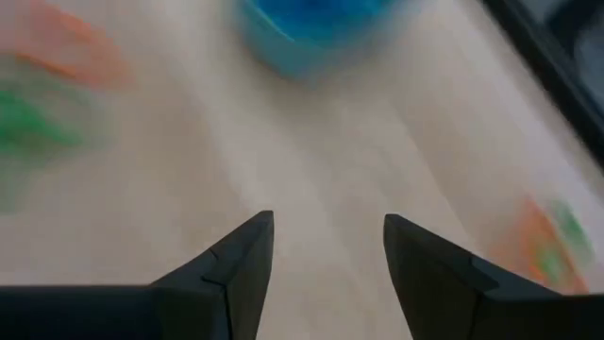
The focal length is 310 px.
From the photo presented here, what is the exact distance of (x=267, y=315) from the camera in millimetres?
192

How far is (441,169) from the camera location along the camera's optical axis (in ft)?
0.804

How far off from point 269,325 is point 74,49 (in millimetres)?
235

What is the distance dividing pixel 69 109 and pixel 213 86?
9.7 cm

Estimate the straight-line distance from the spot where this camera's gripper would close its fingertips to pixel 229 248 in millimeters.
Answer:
45

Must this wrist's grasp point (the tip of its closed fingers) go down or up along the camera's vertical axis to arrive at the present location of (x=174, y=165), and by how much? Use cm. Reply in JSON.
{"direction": "up", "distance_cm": 2.2}

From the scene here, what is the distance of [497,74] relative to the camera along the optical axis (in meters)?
0.286

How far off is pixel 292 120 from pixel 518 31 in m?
0.244

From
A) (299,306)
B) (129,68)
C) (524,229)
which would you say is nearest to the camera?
(299,306)

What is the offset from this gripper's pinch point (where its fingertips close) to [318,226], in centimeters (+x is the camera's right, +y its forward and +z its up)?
(0.1, 10.5, -2.0)

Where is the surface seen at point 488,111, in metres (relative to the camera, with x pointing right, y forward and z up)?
(0.166, 0.271, 0.053)

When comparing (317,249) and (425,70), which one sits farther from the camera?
(425,70)

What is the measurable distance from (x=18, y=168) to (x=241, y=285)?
0.680 ft

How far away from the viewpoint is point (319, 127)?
236 mm

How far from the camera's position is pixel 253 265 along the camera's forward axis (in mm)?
76

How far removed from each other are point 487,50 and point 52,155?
1.210ft

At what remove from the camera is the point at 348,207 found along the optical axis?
0.222m

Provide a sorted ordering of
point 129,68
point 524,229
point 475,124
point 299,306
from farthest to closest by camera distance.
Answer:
1. point 475,124
2. point 524,229
3. point 129,68
4. point 299,306

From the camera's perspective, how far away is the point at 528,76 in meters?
0.292

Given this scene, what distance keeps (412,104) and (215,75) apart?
0.533 ft

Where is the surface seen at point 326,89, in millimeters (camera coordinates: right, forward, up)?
(19, 247, 66)

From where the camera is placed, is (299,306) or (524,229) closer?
(299,306)

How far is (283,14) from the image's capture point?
23.8 centimetres

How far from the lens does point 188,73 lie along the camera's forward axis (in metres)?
0.229

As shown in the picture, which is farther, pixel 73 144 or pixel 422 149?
pixel 422 149

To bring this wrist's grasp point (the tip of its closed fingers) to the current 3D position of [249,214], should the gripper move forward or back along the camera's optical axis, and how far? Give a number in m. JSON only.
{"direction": "forward", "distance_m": 0.099}

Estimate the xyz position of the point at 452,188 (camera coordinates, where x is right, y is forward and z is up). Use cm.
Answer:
(11.9, 24.2, -1.3)
